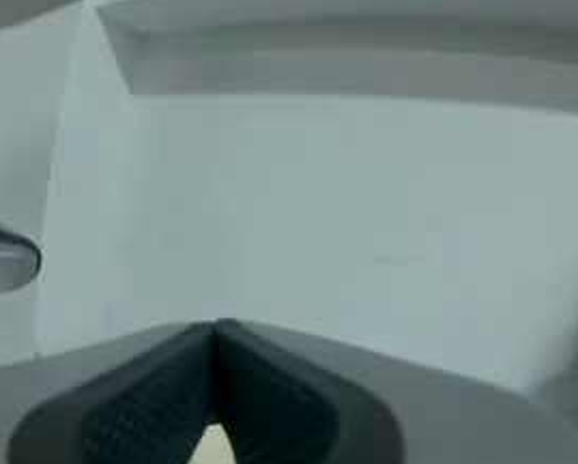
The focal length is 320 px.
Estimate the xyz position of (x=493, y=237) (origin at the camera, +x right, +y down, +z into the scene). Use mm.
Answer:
(367, 22, 568)

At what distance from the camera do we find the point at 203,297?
0.650 metres

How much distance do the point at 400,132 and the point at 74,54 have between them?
2.084 ft

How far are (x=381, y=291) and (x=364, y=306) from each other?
0.133 feet

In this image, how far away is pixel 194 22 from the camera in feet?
1.864

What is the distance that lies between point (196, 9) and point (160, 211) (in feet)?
1.410

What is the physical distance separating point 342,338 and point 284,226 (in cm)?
23.3

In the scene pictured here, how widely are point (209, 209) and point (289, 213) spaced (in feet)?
0.522

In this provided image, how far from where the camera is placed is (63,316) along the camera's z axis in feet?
1.840

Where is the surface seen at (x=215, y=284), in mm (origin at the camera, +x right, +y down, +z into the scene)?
(-142, 108, 645)

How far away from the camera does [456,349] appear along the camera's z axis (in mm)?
594

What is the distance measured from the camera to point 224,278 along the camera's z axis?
0.641 meters

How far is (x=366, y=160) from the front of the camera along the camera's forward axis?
1.923 ft

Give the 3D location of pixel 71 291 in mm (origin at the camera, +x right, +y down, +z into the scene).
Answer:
(-432, 141, 576)

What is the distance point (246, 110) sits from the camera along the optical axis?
0.605m

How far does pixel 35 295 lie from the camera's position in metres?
0.487

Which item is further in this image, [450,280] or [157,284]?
[157,284]

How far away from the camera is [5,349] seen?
1.663 ft

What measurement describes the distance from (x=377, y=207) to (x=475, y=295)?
0.243 meters

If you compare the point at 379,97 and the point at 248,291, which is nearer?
the point at 379,97

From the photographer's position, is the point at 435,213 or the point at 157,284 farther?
the point at 157,284
